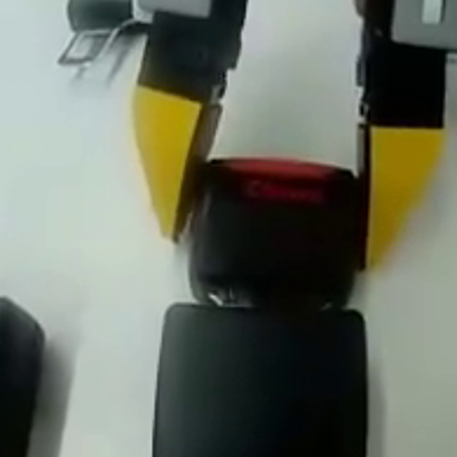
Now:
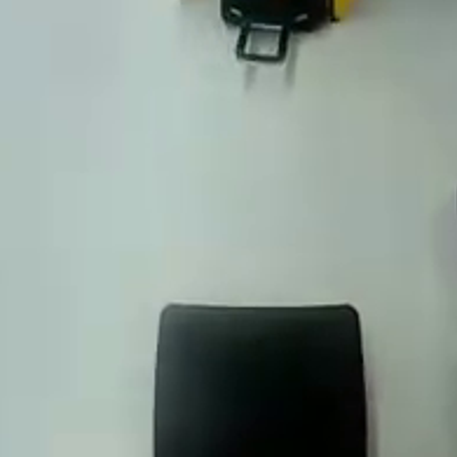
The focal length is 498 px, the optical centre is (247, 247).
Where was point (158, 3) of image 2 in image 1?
[21, 25]
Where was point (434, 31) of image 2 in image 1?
[270, 34]
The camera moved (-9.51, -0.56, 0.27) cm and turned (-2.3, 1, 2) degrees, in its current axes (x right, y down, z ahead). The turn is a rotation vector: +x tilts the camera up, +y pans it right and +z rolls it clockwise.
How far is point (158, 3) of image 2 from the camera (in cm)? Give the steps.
In image 1: (21, 25)
Lens distortion: too large to triangulate
Depth: about 24.1 cm
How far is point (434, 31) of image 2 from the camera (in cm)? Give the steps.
In image 1: (270, 34)
Lens distortion: too large to triangulate
Depth: about 23.2 cm
